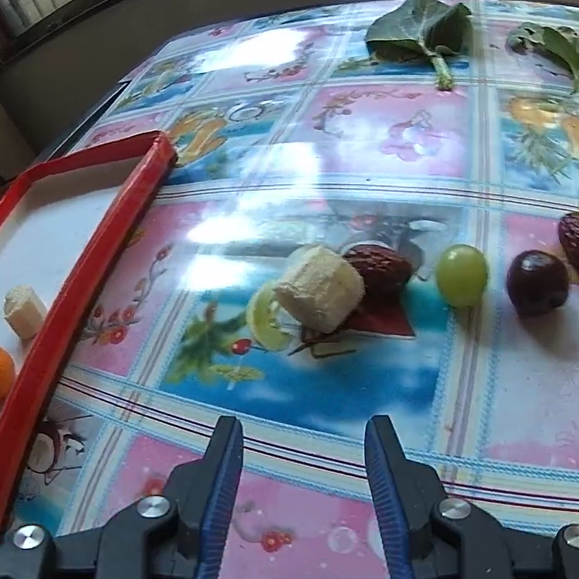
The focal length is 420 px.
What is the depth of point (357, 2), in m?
0.41
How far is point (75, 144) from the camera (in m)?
0.42
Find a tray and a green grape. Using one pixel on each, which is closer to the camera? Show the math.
Tray: at (63, 219), depth ≈ 31.0 cm
Green grape: at (461, 271), depth ≈ 16.0 cm
Comparison: 16.0 < 31.0
Closer: green grape
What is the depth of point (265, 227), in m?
0.23
